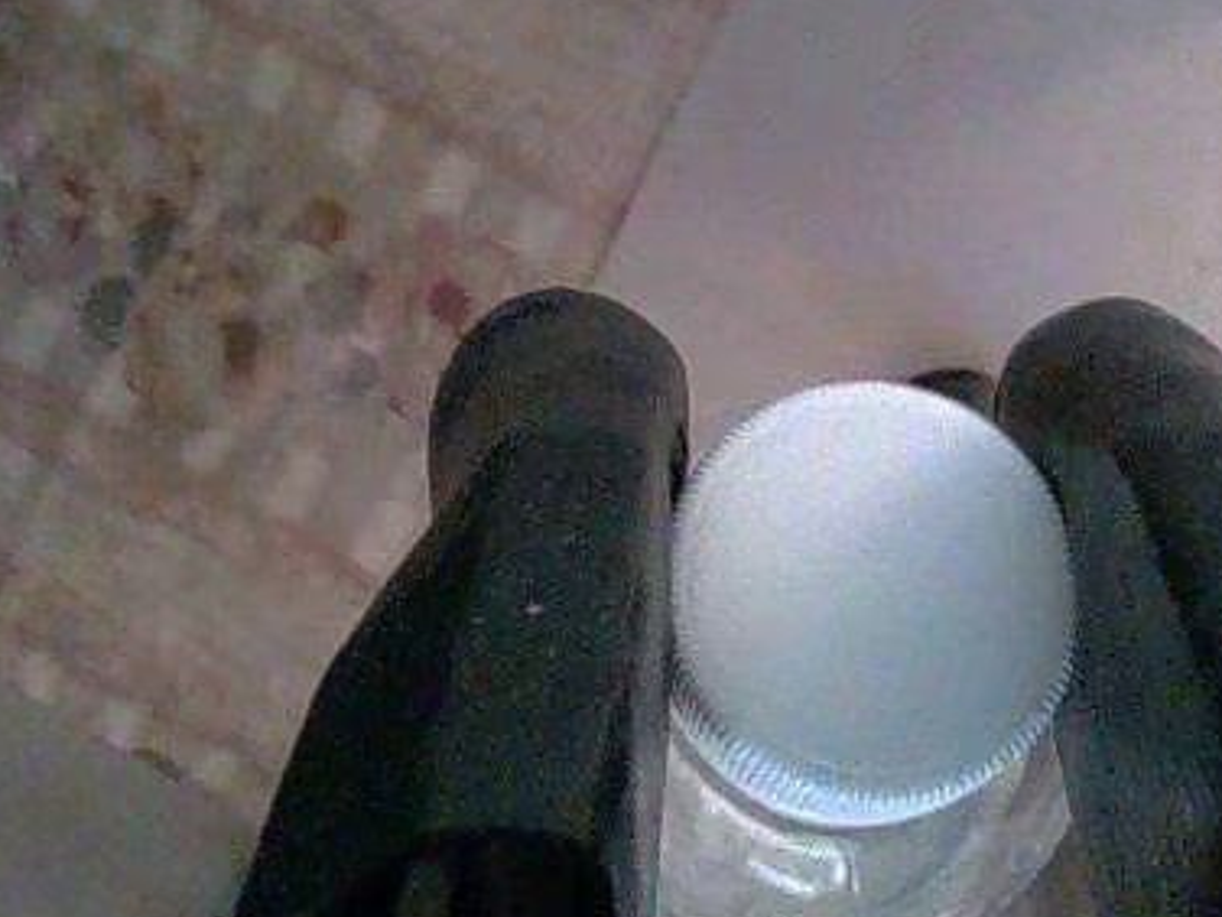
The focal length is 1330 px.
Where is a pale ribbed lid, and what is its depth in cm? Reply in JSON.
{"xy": [869, 560], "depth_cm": 8.2}
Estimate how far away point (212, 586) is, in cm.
68.5
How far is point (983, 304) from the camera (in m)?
0.631
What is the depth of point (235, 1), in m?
0.645
